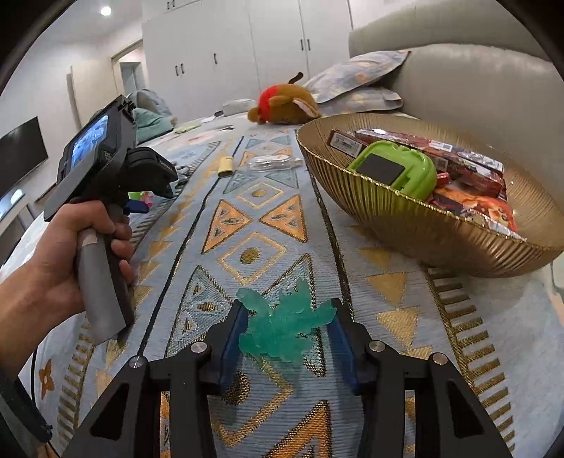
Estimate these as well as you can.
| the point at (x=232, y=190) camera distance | 26.3 cm |
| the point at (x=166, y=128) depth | 99.9 cm |
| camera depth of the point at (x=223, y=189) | 26.9 cm |
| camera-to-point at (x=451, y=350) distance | 9.0 cm |
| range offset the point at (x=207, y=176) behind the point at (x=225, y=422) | 23.9 cm |
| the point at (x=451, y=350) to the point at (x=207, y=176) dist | 36.3 cm |
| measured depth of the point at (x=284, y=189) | 25.1 cm |
